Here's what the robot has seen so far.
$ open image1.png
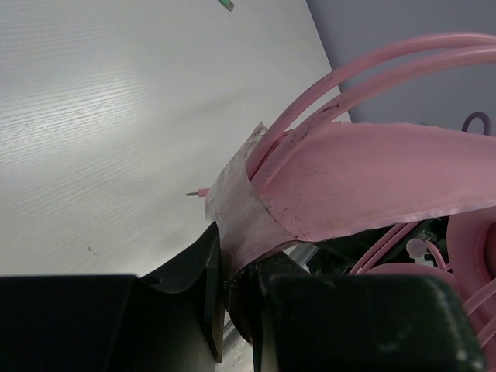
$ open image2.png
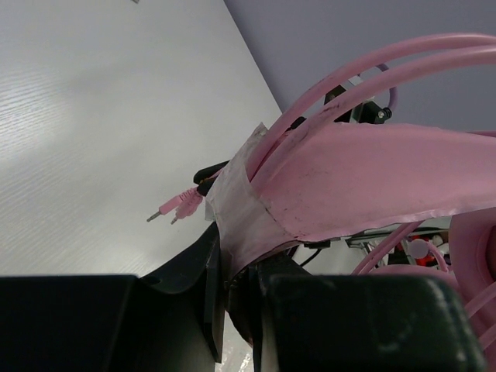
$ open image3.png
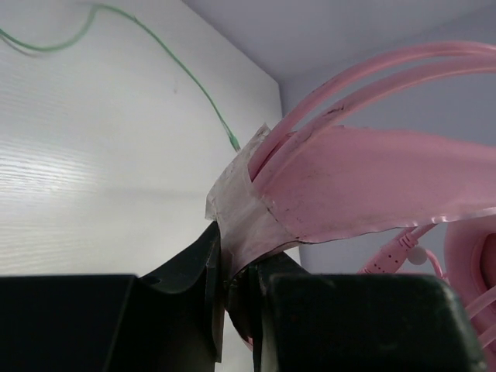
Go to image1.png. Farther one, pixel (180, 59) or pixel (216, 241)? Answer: Probably pixel (180, 59).
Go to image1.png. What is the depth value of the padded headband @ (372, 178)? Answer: Around 91 mm.
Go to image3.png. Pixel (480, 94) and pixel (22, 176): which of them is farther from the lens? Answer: Pixel (480, 94).
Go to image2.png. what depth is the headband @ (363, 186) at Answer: The headband @ (363, 186) sits about 89 mm away.
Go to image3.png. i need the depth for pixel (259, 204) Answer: Maybe 95 mm.
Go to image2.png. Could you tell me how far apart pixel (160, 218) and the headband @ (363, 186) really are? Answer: Around 398 mm.
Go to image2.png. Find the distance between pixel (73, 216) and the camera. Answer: Roughly 358 mm from the viewpoint.
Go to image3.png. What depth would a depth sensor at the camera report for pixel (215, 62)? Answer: It's about 624 mm away.
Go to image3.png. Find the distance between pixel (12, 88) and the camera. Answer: I'd say 291 mm.
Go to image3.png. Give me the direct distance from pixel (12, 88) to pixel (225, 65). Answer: Just about 442 mm.
